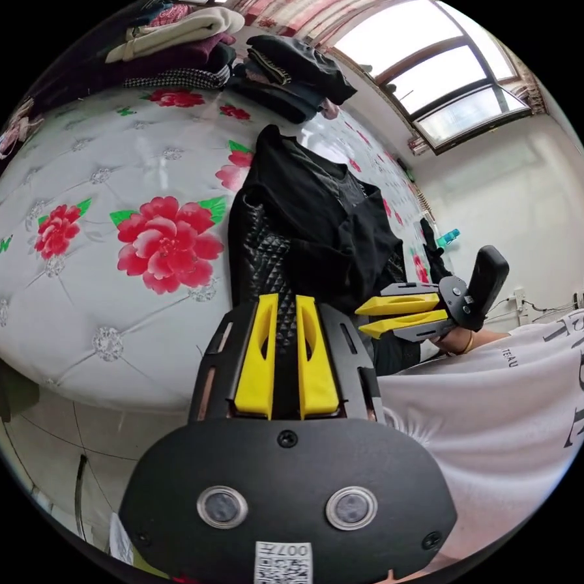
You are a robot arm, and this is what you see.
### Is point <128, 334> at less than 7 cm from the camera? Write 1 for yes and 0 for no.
0

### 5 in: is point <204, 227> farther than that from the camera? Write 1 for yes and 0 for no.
1

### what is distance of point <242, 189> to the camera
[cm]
Close to 19 cm.

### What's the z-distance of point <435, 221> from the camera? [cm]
The depth is 129 cm.

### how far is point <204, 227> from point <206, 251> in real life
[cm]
Roughly 3 cm.

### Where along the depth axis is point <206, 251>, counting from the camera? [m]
0.18 m from the camera.

